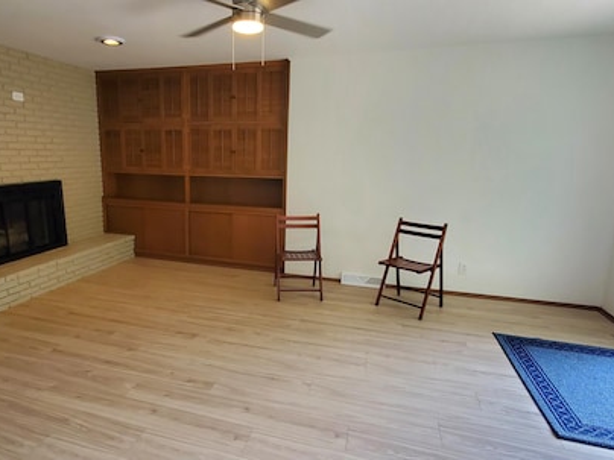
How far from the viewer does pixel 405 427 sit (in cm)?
212

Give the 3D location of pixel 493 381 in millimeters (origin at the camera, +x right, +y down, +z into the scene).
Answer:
(1097, 916, 2634)

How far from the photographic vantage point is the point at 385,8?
9.01 feet

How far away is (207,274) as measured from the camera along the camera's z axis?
14.5 feet

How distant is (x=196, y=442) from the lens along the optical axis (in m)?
1.85

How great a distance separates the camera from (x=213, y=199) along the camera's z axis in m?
4.89

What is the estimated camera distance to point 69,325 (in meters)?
2.91

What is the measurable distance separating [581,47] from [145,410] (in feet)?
13.7

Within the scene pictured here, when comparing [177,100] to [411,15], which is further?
[177,100]

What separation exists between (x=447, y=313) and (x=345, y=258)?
112cm

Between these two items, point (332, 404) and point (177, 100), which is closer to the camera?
point (332, 404)

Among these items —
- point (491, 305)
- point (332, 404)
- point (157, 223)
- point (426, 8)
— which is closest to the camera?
point (332, 404)

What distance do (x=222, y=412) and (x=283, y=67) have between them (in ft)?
11.1

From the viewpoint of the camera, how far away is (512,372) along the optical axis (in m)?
2.77

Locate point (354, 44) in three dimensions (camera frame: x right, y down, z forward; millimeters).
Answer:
(396, -1625, 3646)

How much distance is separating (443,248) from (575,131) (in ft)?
4.61

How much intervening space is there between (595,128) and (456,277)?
5.40ft

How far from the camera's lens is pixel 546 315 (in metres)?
3.80

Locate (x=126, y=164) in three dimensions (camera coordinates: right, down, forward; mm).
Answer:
(-2266, -822, 4800)

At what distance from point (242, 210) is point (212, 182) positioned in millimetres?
643

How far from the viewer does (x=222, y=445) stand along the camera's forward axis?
1849mm

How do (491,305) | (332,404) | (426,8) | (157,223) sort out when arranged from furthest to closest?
(157,223) > (491,305) > (426,8) > (332,404)
